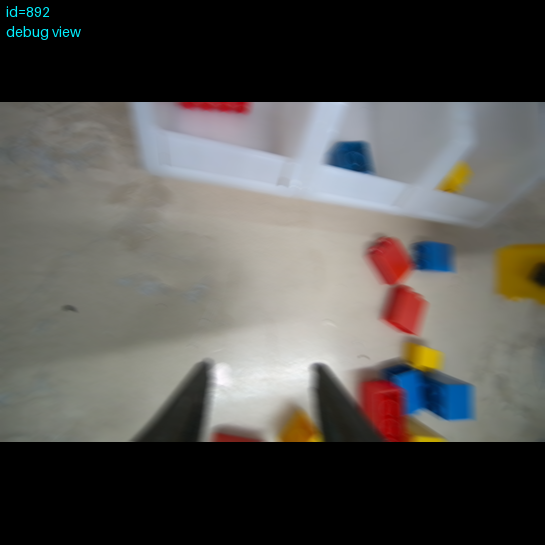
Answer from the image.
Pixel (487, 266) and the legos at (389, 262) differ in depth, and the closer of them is the legos at (389, 262).
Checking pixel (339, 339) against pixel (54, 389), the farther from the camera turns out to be pixel (339, 339).
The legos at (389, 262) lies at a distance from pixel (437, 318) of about 11.0 cm.
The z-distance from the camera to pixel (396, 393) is 18.8 cm.
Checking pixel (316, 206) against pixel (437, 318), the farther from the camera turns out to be pixel (437, 318).
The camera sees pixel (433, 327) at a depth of 23.6 cm.
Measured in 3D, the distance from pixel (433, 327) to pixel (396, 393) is 10.4 cm.
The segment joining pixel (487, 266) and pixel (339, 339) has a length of 25.8 cm.
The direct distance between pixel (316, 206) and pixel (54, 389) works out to 26.3 cm.
